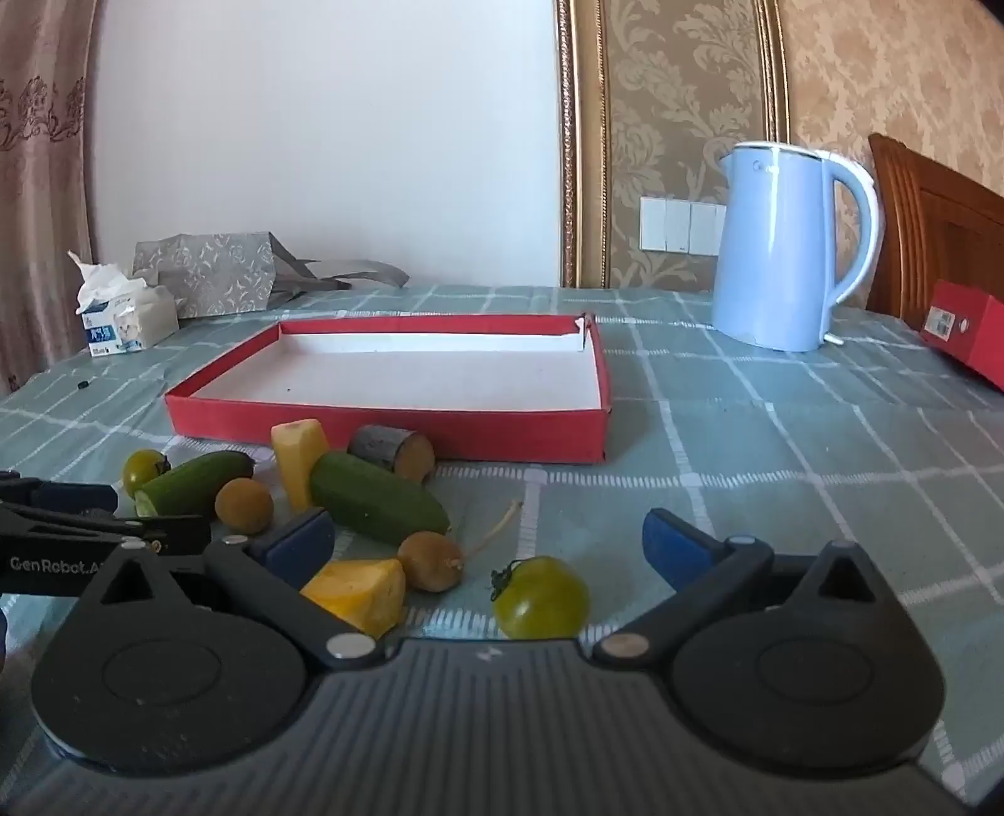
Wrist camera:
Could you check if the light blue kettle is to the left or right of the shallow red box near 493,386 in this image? right
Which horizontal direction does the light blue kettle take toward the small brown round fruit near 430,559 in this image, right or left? left
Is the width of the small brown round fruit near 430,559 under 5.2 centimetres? yep
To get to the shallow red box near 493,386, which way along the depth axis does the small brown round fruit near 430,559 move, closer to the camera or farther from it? farther
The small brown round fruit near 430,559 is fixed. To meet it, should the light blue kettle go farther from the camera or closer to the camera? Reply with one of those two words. closer
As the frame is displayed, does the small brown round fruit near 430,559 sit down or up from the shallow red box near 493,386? down
